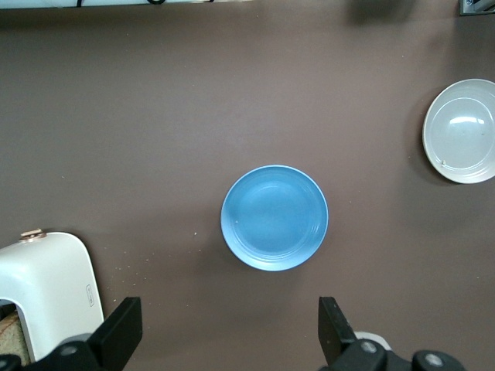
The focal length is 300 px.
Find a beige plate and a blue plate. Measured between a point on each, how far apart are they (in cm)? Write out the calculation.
Beige plate: at (462, 132), depth ≈ 58.1 cm
Blue plate: at (275, 217), depth ≈ 56.7 cm
Difference in the image plane ≈ 40.2 cm
Depth difference = 58.1 - 56.7 = 1.4 cm
Distance = sqrt(difference in the image plane^2 + depth difference^2) = sqrt(40.2^2 + 1.4^2) = 40.2 cm
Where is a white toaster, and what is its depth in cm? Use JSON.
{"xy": [50, 290], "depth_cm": 41.7}
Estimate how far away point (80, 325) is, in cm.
47.2
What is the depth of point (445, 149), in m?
0.58
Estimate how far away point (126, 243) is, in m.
0.56
